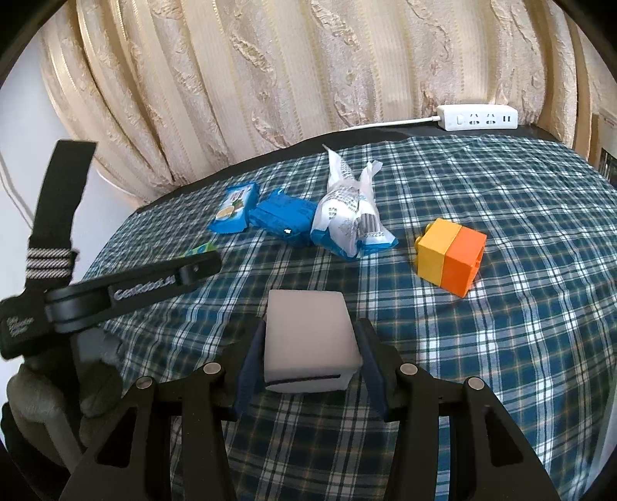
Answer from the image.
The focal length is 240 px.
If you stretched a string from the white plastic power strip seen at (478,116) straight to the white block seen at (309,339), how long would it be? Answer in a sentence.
distance from the white plastic power strip seen at (478,116) to the white block seen at (309,339) is roughly 46.5 centimetres
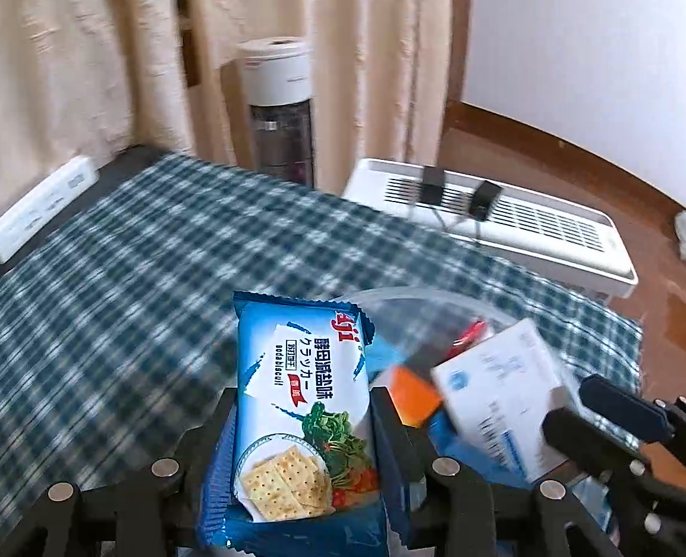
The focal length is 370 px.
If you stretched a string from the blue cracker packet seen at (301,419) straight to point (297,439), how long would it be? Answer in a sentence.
distance from the blue cracker packet seen at (301,419) to point (297,439) is roughly 0.6 centimetres
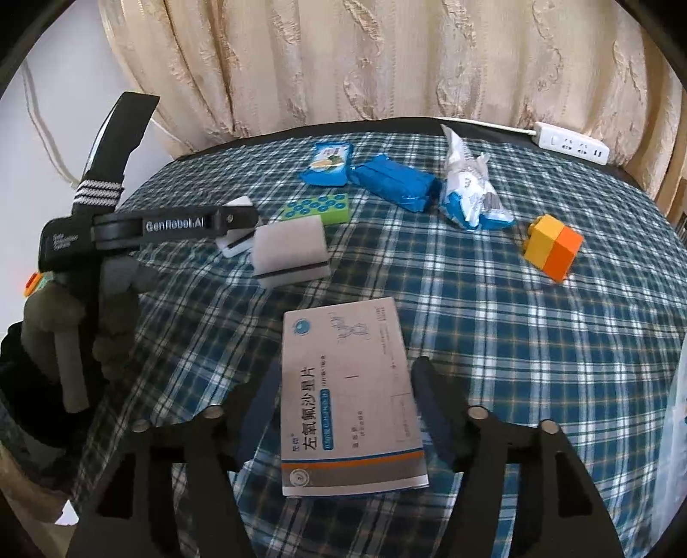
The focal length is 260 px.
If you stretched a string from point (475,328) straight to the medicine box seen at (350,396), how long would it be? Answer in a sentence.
distance from point (475,328) to the medicine box seen at (350,396) is roughly 8.9 centimetres
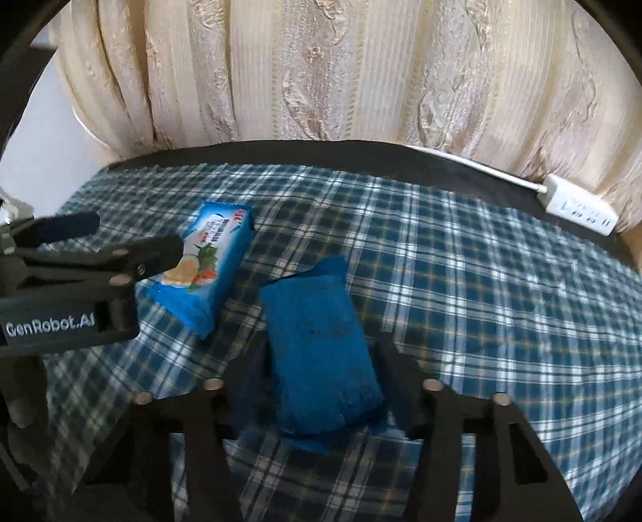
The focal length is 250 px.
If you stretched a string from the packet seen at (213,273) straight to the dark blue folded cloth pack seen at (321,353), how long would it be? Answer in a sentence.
distance from the packet seen at (213,273) to the dark blue folded cloth pack seen at (321,353) is roughly 8.1 centimetres
